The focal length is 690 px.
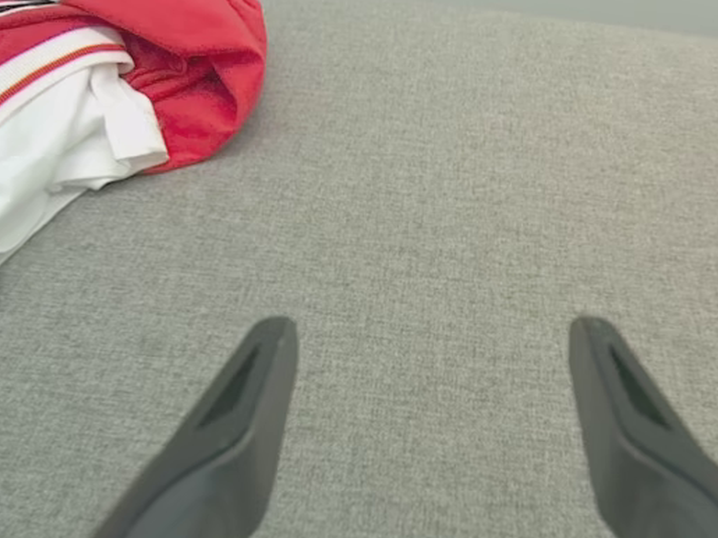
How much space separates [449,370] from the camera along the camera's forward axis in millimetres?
200

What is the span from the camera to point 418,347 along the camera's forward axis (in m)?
0.206

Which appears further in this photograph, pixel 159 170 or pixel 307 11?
pixel 307 11

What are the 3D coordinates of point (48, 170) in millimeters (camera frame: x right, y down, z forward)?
(-105, -33, 240)

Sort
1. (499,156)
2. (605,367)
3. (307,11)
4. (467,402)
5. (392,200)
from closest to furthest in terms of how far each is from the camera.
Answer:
(605,367) < (467,402) < (392,200) < (499,156) < (307,11)

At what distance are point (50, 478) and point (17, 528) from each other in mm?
14

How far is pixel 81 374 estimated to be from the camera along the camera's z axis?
7.91 inches

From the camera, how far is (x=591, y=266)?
0.232 metres

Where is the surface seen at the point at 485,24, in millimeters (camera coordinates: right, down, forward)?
(77, -146, 409)

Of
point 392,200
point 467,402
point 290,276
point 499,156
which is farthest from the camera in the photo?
point 499,156

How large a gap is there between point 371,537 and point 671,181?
191 mm

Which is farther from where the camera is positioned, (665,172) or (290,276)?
(665,172)

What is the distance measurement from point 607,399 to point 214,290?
0.525 ft

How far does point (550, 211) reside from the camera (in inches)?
10.00

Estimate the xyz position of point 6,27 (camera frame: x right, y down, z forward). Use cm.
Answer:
(-12.8, -8.8, 26.0)

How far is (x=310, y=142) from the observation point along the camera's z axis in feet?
0.940

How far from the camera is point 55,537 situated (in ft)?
0.552

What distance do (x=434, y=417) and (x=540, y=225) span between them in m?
0.094

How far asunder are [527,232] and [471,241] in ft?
0.073

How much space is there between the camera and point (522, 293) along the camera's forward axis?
0.730 ft

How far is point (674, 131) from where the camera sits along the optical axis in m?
0.300

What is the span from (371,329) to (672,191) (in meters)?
0.142

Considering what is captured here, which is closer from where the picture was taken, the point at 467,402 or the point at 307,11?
the point at 467,402
